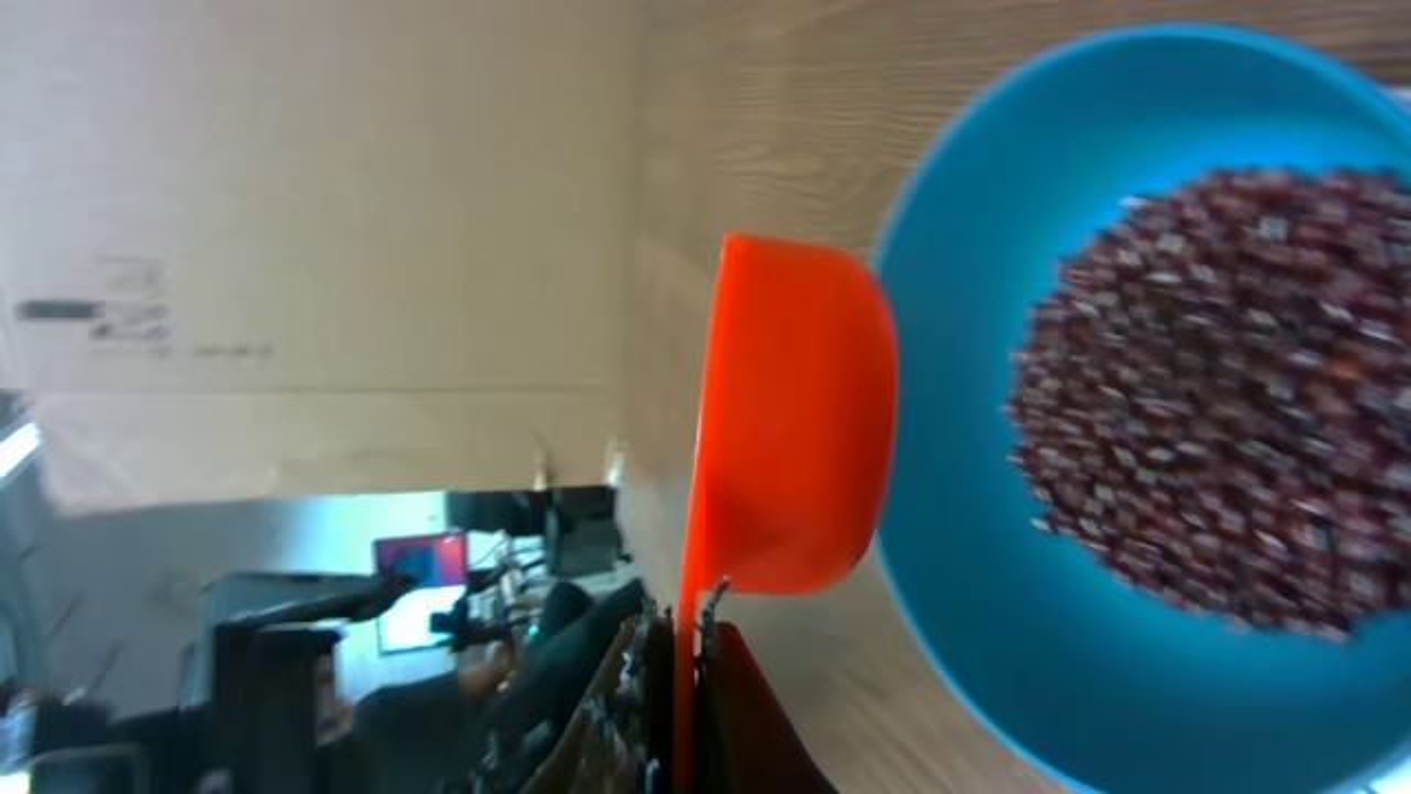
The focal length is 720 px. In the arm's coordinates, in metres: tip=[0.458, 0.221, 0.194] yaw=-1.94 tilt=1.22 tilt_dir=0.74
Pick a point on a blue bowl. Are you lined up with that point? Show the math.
Blue bowl: pixel (1154, 702)
Spot straight below the gripper: (1372, 558)
Offset right in the picture ≈ -0.036 m
Offset up in the picture ≈ -0.043 m
Picture right, in the arm's axes = (cos(yaw), sin(yaw)) = (cos(-1.94), sin(-1.94)) = (-0.361, -0.933)
Picture up, in the arm's axes = (-sin(yaw), cos(yaw)) = (0.933, -0.361)
Move = offset right · picture right + offset up · picture up = -0.036 · (-0.361, -0.933) + (-0.043) · (0.933, -0.361) = (-0.027, 0.049) m
New position = tip + move = (0.458, 0.221) + (-0.027, 0.049) = (0.431, 0.270) m
Distance to move = √((-0.027)² + 0.049²) = 0.056 m
Lined up (within 0.02 m)? 0.056 ≥ 0.02, so no
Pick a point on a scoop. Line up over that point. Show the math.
Scoop: pixel (796, 433)
Spot straight below the gripper: (1372, 558)
Offset right in the picture ≈ 0.000 m
Offset up in the picture ≈ 0.029 m
Picture right, in the arm's axes = (cos(yaw), sin(yaw)) = (cos(-1.94), sin(-1.94)) = (-0.361, -0.933)
Picture up, in the arm's axes = (-sin(yaw), cos(yaw)) = (0.933, -0.361)
Move = offset right · picture right + offset up · picture up = 0.000 · (-0.361, -0.933) + 0.029 · (0.933, -0.361) = (0.027, -0.010) m
New position = tip + move = (0.458, 0.221) + (0.027, -0.010) = (0.485, 0.211) m
Distance to move = √(0.027² + (-0.010)²) = 0.029 m
Lined up already (within 0.02 m)? 0.029 ≥ 0.02, so no
